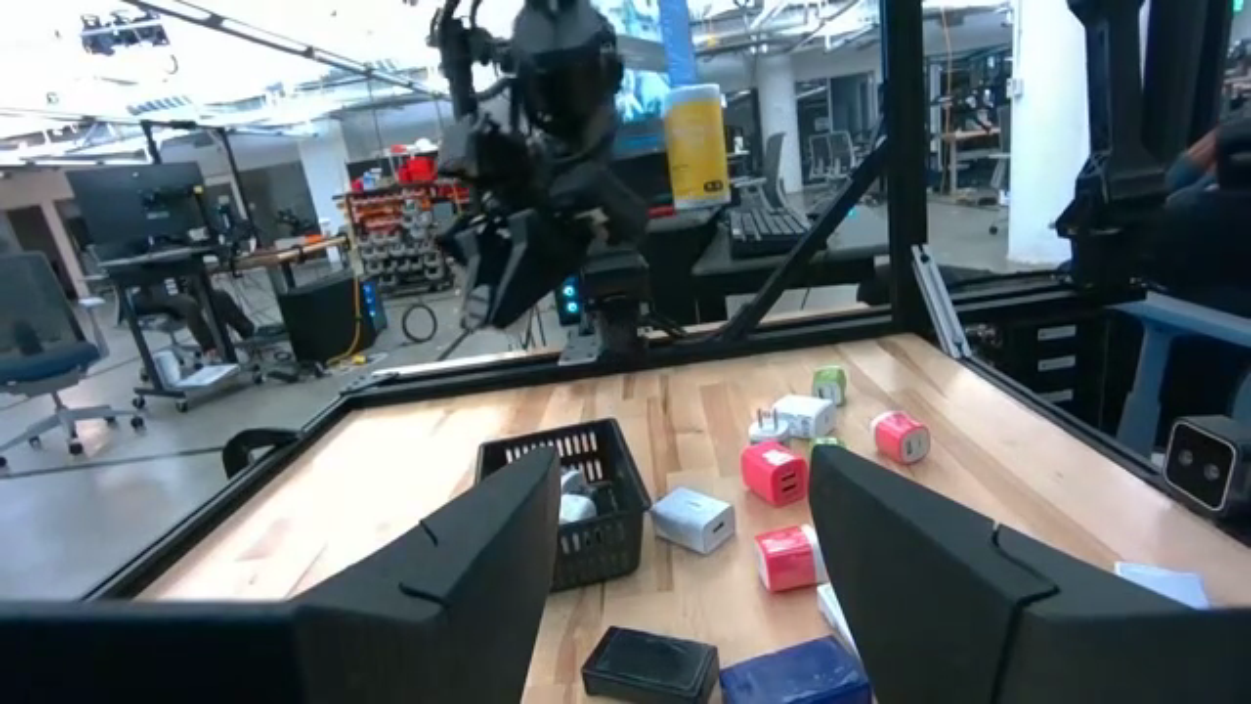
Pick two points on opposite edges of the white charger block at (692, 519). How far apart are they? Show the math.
Real size ≈ 3.5 cm
Endpoints: (684, 545), (701, 495)
Apparent size = √((701 - 684)² + (545 - 495)²) = 53 px
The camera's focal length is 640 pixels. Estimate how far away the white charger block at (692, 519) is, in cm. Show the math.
Depth = focal length · real size / apparent size = 640 · 3.5 / 53 = 42.3 cm
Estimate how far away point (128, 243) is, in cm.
334.6
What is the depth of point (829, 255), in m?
0.796
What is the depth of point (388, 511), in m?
0.536
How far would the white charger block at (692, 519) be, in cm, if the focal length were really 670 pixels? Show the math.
Depth = focal length · real size / apparent size = 670 · 3.5 / 53 = 44.2 cm
